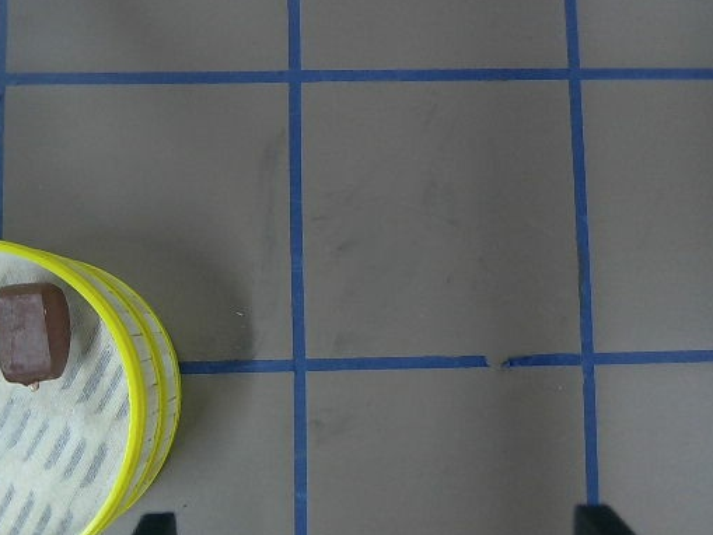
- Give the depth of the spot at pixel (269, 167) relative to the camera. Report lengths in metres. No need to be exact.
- Approximately 0.53 m.
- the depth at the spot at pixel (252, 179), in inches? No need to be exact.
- Approximately 21 in.
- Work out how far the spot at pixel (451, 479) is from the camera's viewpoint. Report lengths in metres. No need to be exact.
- Approximately 0.52 m.
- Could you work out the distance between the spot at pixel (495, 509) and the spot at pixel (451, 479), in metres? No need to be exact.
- Approximately 0.04 m.
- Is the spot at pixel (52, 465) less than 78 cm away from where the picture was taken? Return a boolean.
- True
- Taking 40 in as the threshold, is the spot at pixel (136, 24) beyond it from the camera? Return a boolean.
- False
